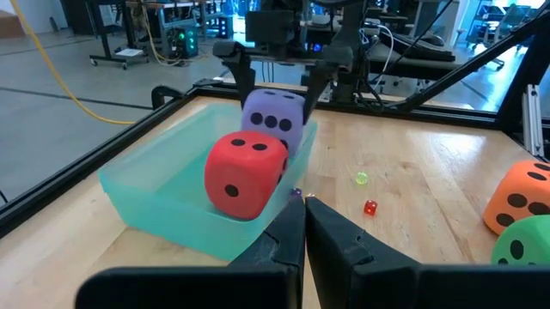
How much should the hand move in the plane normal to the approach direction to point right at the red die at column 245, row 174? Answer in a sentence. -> Move 4.5 cm left and 6.3 cm down.
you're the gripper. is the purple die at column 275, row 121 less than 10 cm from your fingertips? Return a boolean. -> False
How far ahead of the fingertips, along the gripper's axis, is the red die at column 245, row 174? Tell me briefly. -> 17.7 cm forward.
